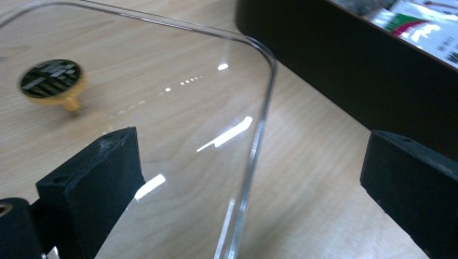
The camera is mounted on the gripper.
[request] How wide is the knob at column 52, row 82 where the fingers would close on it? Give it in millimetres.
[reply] 34
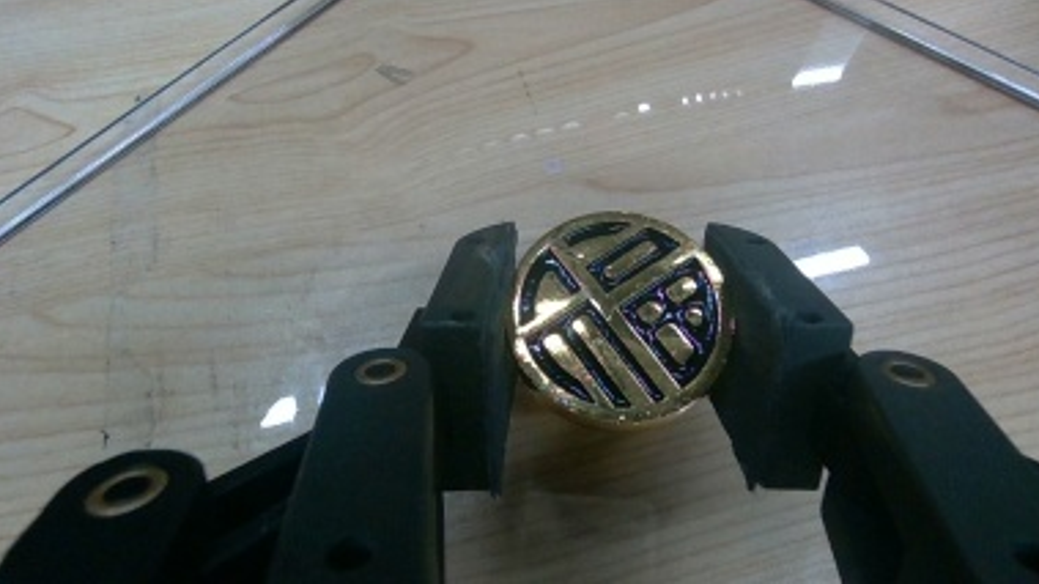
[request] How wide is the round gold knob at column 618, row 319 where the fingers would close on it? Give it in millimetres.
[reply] 26
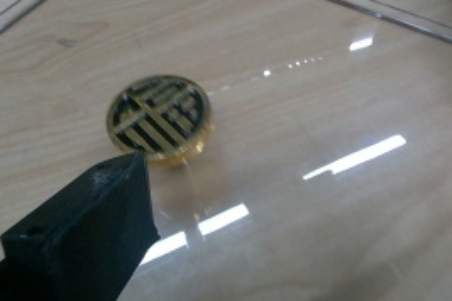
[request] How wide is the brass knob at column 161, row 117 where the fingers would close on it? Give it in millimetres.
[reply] 33
